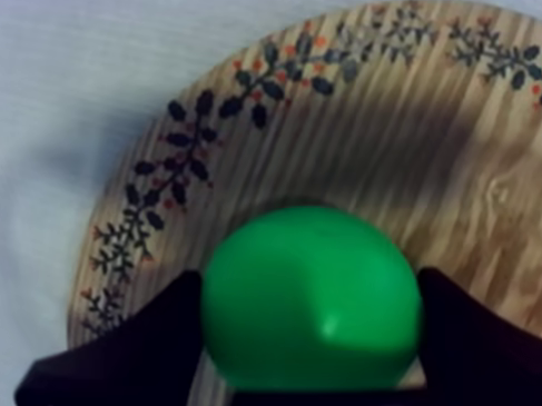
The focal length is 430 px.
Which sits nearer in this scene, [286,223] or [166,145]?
[286,223]

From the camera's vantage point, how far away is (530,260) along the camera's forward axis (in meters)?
0.158

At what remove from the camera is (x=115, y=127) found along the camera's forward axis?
165 millimetres

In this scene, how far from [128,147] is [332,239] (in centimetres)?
9.6

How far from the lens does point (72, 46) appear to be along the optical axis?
0.531 ft

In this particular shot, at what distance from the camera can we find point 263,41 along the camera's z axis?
0.472 feet

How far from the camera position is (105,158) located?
0.167 metres

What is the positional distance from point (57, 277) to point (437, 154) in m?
0.171

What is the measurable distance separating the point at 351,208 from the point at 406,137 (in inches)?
1.33

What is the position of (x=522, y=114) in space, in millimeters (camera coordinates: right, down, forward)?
(98, -35, 145)

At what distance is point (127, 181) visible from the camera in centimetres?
15.4

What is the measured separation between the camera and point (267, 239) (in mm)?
114

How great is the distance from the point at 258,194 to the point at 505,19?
0.387ft

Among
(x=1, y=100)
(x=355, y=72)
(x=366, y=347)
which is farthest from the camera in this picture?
(x=1, y=100)

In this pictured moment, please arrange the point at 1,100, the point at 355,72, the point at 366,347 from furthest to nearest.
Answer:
the point at 1,100, the point at 355,72, the point at 366,347

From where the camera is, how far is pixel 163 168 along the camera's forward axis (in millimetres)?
153

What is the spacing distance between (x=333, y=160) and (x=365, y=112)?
2.1 centimetres

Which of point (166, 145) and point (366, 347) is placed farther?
point (166, 145)

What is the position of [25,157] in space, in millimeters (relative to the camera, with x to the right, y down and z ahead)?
(-112, -21, 171)

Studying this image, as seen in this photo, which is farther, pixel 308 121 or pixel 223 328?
pixel 308 121

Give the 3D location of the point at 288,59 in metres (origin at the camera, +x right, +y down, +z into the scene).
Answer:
(0.006, -0.050, 0.145)

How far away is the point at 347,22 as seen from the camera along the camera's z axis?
0.142 m

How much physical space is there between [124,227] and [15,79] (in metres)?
0.090
